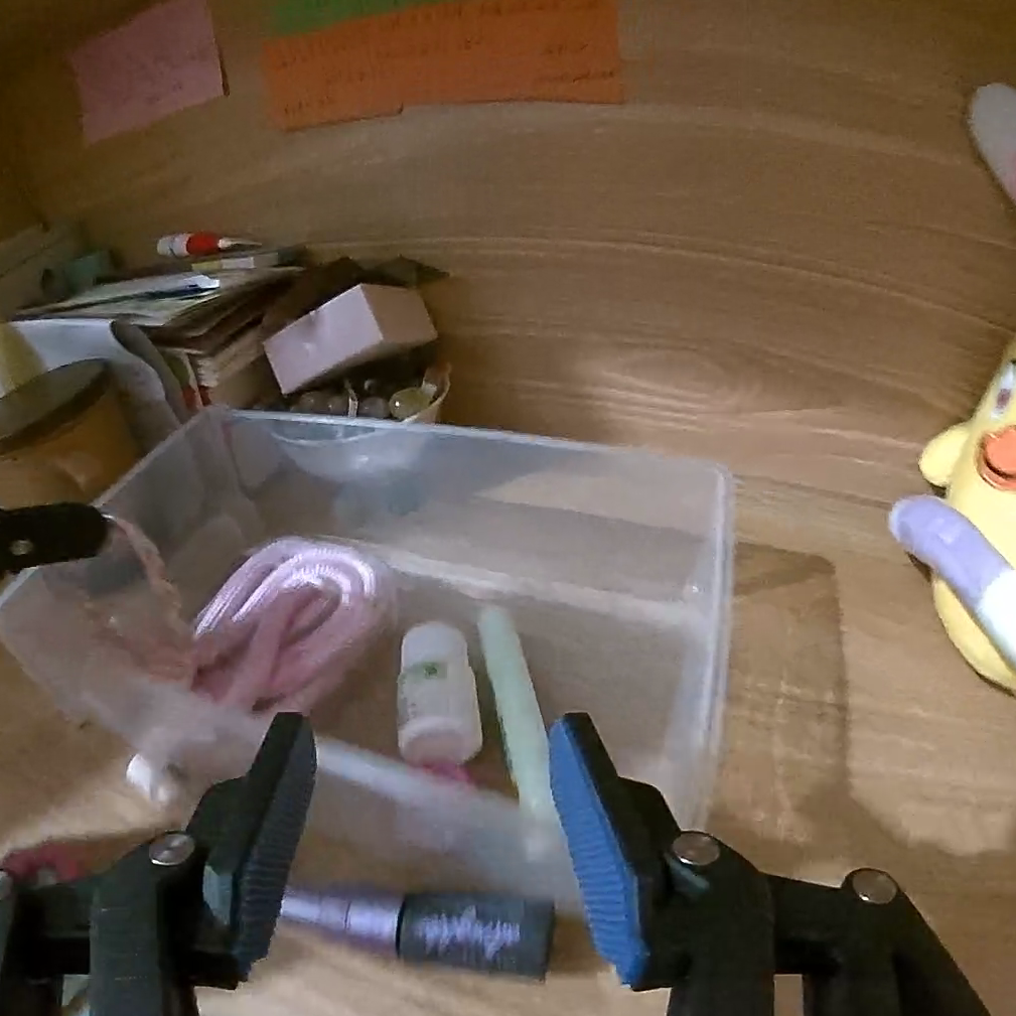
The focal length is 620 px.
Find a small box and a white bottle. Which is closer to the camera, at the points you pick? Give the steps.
Small box: at (375, 320), depth: about 29.4 cm
White bottle: at (441, 729), depth: about 20.7 cm
Depths: 20.7 < 29.4
Closer: white bottle
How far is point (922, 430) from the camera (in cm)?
26.1
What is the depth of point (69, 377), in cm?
28.5
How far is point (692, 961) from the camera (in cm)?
5.5
